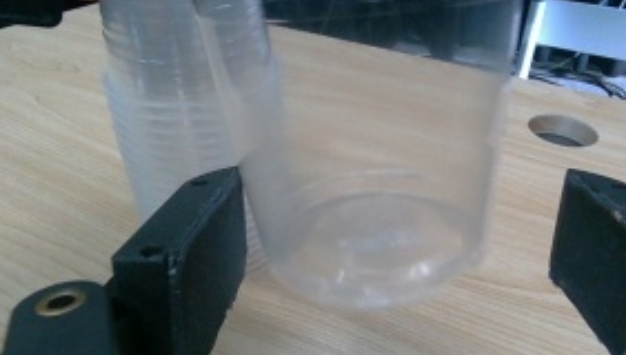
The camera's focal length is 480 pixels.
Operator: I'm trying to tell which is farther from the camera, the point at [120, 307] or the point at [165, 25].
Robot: the point at [165, 25]
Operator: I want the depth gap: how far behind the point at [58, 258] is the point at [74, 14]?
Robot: about 33.1 cm
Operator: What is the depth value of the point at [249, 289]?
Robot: about 22.5 cm
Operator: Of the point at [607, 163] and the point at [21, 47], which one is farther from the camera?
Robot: the point at [21, 47]
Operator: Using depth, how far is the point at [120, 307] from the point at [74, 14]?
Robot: about 59.7 cm
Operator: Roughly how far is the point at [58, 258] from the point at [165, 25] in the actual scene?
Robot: about 14.0 cm
